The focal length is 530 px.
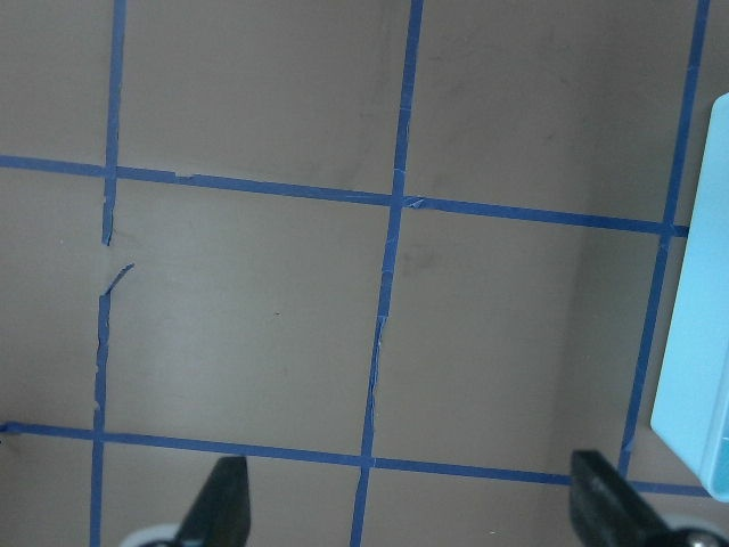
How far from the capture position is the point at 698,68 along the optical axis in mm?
441

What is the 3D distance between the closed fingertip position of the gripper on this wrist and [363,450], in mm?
344

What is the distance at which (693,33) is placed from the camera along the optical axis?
438 mm

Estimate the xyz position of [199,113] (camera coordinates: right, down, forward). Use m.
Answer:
(-0.145, -0.132, 0.444)

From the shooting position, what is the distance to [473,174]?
453 millimetres

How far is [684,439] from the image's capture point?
1.400 ft

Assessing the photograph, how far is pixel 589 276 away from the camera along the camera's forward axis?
46.5 cm

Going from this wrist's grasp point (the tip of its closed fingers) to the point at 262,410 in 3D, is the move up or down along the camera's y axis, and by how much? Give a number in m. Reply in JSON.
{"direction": "down", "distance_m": 0.069}

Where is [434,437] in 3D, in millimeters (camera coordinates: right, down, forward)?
(58, 154, 485)

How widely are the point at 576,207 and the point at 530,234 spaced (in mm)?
46

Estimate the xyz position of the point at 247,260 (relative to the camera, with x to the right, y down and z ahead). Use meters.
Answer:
(-0.108, -0.008, 0.462)

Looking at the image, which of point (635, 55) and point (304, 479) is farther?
point (304, 479)

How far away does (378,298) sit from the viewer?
1.532ft

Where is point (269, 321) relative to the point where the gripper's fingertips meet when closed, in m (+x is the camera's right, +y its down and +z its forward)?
(-0.102, -0.014, 0.310)

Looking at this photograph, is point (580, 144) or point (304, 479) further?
point (304, 479)

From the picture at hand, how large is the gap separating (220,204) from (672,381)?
0.421 meters

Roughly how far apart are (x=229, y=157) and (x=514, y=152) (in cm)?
24.3

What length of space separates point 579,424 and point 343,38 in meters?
0.400

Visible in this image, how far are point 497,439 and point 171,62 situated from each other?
1.433ft

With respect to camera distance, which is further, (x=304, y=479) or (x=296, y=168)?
(x=304, y=479)

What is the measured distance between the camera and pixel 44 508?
0.493 metres

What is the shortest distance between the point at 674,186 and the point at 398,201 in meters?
0.240

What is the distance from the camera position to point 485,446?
0.487m

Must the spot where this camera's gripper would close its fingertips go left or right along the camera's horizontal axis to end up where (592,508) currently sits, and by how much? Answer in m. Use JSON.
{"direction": "right", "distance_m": 0.044}

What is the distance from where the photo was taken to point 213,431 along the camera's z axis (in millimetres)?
483
